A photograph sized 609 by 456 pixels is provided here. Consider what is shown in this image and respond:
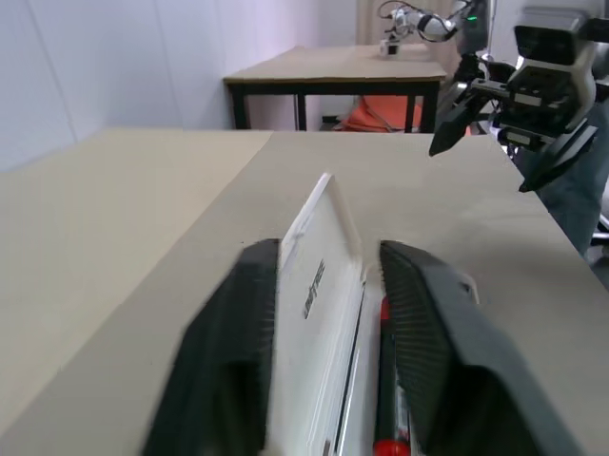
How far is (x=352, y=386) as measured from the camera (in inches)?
8.77

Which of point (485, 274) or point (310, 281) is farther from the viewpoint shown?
point (485, 274)

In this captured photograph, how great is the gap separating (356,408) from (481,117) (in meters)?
0.250

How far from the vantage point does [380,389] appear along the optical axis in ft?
0.708

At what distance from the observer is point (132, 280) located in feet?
1.071

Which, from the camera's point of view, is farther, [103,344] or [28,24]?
[28,24]

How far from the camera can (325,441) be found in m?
0.186

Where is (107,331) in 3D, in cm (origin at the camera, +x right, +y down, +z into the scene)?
(-14.5, 7.5, 27.1)

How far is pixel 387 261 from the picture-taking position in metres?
0.093

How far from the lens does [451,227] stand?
39.0 centimetres

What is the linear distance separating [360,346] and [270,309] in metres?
0.194

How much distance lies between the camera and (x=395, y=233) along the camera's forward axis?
1.250 feet

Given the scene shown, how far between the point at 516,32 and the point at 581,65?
1.95 inches

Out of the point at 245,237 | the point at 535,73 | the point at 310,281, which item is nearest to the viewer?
the point at 310,281

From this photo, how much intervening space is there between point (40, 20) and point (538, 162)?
805 millimetres

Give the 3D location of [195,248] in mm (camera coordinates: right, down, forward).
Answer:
(-108, 19, 373)

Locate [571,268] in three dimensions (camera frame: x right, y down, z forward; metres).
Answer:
(0.234, 0.034, 0.322)

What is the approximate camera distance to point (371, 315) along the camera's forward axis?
27.4 centimetres

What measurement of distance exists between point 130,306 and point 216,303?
0.856ft

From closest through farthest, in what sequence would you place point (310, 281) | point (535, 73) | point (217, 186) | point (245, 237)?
1. point (310, 281)
2. point (535, 73)
3. point (245, 237)
4. point (217, 186)

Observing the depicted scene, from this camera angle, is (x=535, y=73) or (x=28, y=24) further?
(x=28, y=24)

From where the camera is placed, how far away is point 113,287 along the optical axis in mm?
319

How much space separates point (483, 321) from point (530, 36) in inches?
10.75
